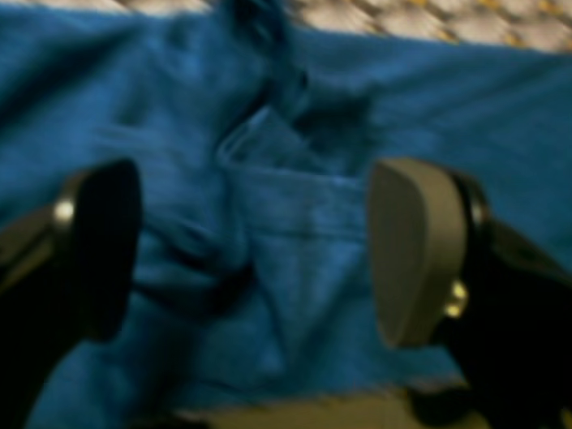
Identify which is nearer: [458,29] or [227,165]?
[227,165]

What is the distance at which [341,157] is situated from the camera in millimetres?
197

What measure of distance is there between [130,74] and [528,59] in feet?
0.63

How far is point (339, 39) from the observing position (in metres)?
0.20

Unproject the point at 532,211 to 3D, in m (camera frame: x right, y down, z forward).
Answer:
(0.122, -0.002, 0.225)

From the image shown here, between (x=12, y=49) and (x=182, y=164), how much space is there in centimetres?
7.0

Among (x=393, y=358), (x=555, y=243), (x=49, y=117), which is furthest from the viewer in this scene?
(x=555, y=243)

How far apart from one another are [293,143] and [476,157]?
95 mm

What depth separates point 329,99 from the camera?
7.69 inches

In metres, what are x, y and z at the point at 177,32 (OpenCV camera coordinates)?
(-0.043, -0.072, 0.171)

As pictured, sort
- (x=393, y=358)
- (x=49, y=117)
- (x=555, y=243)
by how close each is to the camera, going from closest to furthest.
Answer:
1. (x=49, y=117)
2. (x=393, y=358)
3. (x=555, y=243)

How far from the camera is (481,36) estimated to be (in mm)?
222

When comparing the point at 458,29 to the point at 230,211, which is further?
the point at 458,29

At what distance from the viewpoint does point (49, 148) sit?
0.16 meters

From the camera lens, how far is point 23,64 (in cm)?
15.0

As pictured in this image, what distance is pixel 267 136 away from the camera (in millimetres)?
177

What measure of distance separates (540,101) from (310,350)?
0.17 metres

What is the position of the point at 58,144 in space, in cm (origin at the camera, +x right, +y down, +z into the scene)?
(-8.4, -2.6, 15.7)

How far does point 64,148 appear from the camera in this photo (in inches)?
6.21

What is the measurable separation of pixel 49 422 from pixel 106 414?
0.063 ft

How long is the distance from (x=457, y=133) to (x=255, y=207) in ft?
0.36

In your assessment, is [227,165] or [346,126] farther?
[346,126]

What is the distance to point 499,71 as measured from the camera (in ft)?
0.73
